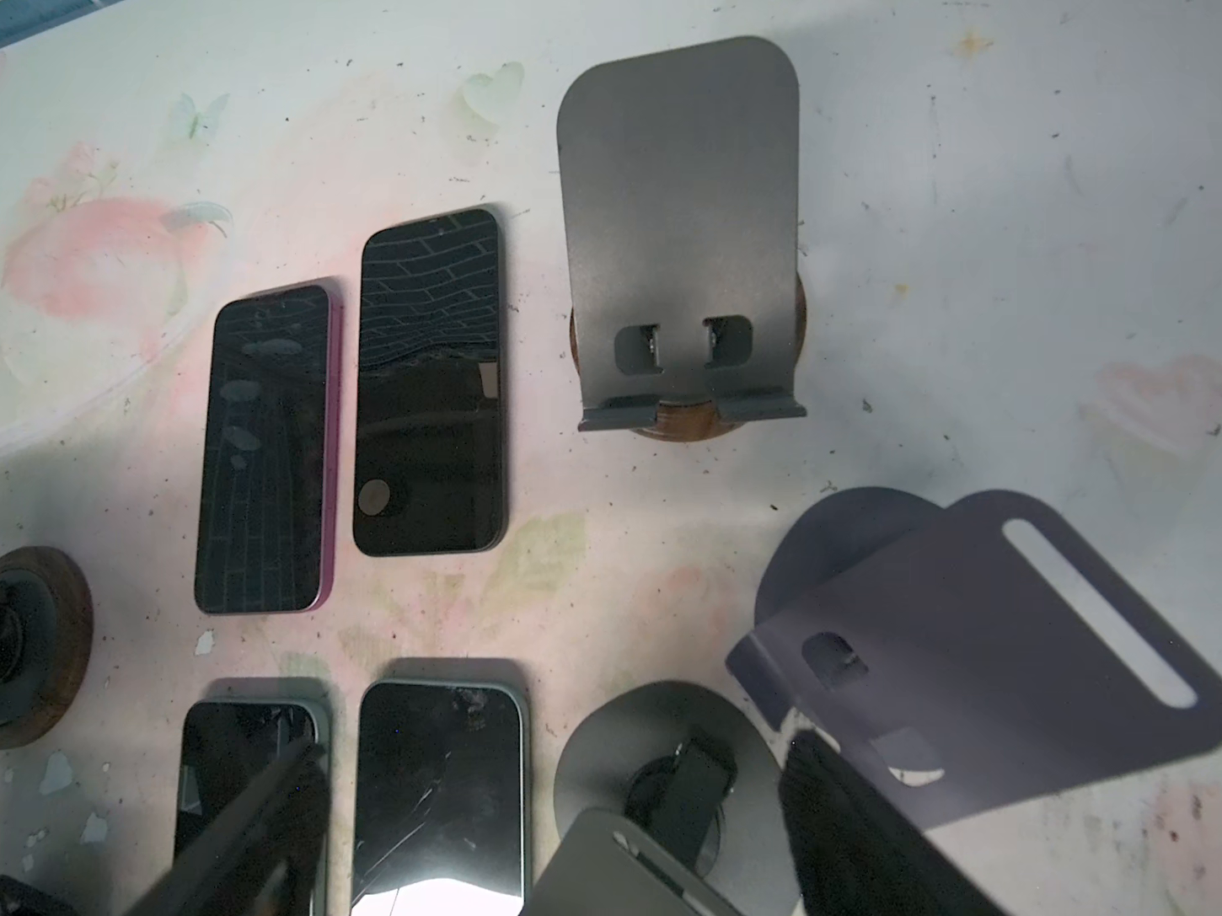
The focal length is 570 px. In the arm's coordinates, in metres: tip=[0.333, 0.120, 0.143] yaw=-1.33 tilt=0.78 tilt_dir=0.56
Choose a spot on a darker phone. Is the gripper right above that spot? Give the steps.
Darker phone: at (265, 551)
Spot straight below the gripper: (641, 675)
Offset right in the image ~ -0.171 m
Offset up in the image ~ 0.046 m
Image right, in the arm's axes = (cos(yaw), sin(yaw)) = (cos(-1.33), sin(-1.33)) = (0.238, -0.971)
Image up, in the arm's axes = (-sin(yaw), cos(yaw)) = (0.971, 0.238)
Move = offset right * image right + offset up * image up = -0.171 * (0.238, -0.971) + 0.046 * (0.971, 0.238) = (0.004, 0.177) m
New position = tip + move = (0.333, 0.120) + (0.004, 0.177) = (0.337, 0.297) m
Length of the move = sqrt(0.004**2 + 0.177**2) = 0.177 m
Lined up (within 0.02 m)? 0.177 >= 0.02, so no
